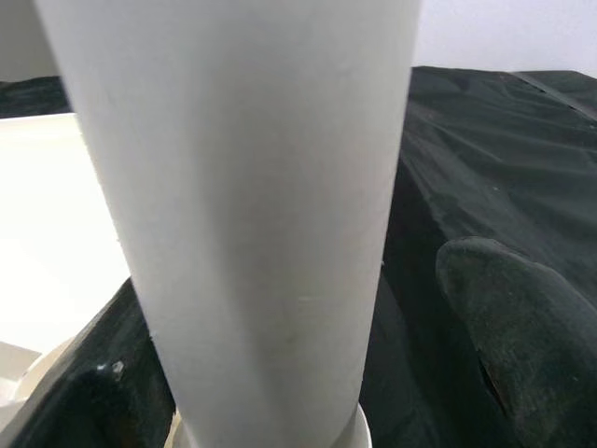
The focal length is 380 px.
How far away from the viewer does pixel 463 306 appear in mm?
82

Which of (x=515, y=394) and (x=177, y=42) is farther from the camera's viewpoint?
(x=515, y=394)

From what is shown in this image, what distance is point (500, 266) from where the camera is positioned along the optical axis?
75mm

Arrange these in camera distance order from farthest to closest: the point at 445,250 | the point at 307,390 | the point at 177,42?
the point at 445,250 → the point at 307,390 → the point at 177,42

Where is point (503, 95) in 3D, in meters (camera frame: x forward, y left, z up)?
(0.423, -0.231, 0.134)

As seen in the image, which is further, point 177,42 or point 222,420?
point 222,420

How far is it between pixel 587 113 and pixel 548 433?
432 mm

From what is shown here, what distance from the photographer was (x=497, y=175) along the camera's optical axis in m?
0.28

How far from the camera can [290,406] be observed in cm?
6.2

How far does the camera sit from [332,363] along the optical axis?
0.198ft

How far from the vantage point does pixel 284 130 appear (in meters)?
0.04

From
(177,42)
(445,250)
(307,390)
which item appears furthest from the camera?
(445,250)

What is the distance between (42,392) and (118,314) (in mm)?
14

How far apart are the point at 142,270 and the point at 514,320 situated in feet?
0.21

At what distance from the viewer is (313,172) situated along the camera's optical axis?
0.149ft

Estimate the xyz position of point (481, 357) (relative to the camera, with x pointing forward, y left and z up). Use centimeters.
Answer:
(7.6, -3.7, -2.9)

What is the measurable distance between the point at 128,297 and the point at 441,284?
0.224 feet

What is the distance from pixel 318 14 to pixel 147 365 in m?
0.06

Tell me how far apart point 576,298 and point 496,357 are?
0.02 m

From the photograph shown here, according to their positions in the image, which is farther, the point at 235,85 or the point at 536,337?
the point at 536,337

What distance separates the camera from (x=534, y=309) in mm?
66

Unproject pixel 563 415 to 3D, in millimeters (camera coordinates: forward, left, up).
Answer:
(58, -41, -31)

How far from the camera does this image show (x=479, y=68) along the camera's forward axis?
1.714 feet
